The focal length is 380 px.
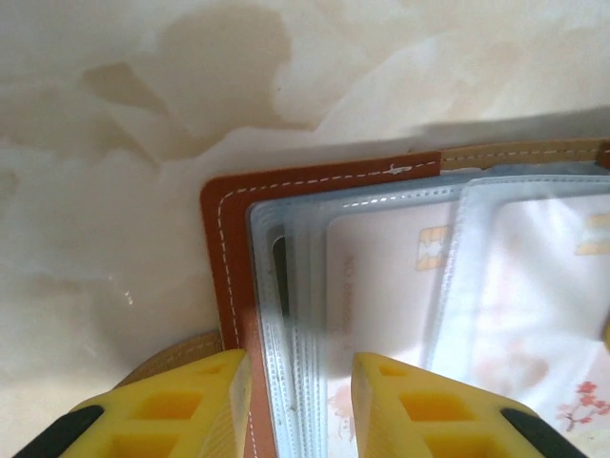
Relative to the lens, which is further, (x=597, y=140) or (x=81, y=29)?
(x=597, y=140)

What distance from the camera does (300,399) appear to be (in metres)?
0.103

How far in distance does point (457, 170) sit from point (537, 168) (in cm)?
2.0

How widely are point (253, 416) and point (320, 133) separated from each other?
0.081 metres

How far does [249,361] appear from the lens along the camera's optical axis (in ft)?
0.296

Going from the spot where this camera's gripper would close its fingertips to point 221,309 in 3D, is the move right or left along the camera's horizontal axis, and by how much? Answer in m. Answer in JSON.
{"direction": "left", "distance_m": 0.020}

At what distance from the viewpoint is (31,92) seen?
0.068 m

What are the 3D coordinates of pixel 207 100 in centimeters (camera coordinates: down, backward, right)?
(-2.7, -7.6, -1.9)

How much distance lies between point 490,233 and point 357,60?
0.051 meters

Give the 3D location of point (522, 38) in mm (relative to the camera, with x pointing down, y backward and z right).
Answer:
(-45, -87, 52)

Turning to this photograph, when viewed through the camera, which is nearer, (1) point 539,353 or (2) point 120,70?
(2) point 120,70

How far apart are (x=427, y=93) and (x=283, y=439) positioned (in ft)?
0.339

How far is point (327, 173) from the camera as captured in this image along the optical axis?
8.5cm

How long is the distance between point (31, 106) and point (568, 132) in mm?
127

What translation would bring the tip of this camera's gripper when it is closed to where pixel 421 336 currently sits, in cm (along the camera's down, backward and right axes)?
(-0.6, -0.6, 3.2)

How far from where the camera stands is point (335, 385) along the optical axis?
10.2cm

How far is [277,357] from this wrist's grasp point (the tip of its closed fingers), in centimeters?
0.7

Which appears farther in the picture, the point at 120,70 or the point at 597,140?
the point at 597,140

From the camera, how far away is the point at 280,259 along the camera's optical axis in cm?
8.5

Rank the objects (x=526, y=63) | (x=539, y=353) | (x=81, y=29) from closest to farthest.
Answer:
(x=81, y=29), (x=526, y=63), (x=539, y=353)

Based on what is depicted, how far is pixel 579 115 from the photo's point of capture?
0.327 ft

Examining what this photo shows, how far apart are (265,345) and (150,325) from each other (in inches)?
1.16

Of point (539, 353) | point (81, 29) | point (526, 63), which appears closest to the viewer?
point (81, 29)

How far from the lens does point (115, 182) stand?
0.256 feet

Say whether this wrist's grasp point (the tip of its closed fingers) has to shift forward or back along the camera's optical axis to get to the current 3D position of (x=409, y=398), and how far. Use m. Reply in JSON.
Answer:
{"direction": "back", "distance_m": 0.023}

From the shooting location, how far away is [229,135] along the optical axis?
0.080 meters

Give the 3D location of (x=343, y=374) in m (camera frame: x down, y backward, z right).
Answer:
(0.038, -0.101, 0.012)
